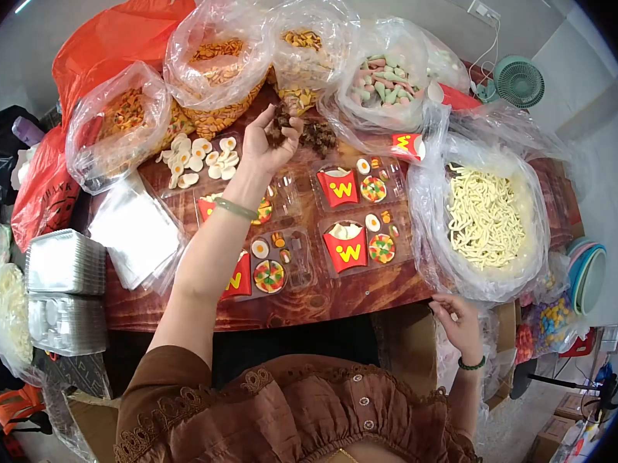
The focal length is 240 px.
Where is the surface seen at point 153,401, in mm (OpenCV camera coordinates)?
(-116, 129, 114)

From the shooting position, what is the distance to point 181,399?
13.2cm

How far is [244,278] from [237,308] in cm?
6.3

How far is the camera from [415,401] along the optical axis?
0.23 m

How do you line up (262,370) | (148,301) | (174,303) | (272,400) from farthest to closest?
(148,301) → (174,303) → (262,370) → (272,400)

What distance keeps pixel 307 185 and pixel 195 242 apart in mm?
253

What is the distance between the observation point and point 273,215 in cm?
44.4

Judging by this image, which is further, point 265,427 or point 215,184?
point 215,184

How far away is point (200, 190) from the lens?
449mm

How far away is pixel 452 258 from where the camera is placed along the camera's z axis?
0.44 meters

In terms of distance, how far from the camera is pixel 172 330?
22.9cm

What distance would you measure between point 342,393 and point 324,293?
0.701 feet

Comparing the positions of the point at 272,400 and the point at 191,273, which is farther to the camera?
the point at 191,273

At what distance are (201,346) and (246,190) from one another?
8.59 inches

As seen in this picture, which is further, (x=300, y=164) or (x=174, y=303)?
(x=300, y=164)

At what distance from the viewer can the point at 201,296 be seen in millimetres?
292

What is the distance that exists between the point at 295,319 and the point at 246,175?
26.8 centimetres

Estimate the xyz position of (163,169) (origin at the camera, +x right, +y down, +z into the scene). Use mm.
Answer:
(-327, -143, 451)

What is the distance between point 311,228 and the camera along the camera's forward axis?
1.481ft

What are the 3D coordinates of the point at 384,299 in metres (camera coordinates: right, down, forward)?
(0.151, 0.134, 0.439)

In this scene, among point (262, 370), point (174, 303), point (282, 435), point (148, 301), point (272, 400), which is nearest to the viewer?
point (282, 435)

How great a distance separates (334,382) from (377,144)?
489 millimetres

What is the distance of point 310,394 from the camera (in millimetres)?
206
